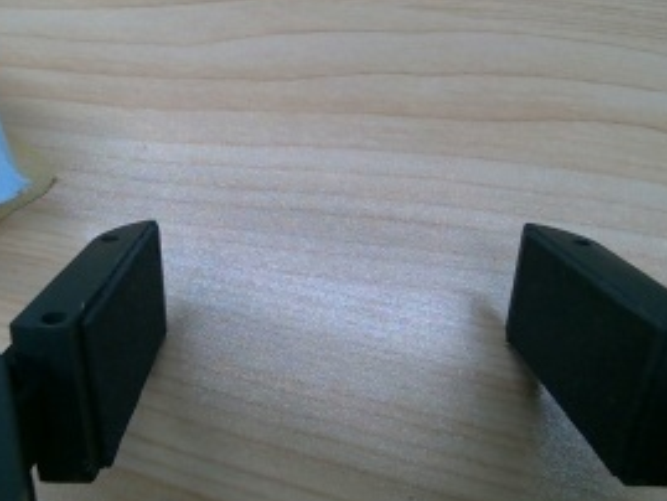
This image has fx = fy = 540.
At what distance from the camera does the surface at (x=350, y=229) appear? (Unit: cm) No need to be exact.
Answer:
Approximately 12cm.
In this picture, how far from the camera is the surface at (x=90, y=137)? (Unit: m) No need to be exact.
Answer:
Approximately 0.12m.
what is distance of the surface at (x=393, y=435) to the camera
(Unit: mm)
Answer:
Approximately 97mm.
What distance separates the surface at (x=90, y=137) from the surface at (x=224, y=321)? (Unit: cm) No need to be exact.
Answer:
Approximately 6cm.
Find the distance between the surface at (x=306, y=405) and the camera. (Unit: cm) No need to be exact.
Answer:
Approximately 10cm.
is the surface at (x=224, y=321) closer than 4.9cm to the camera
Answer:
No.
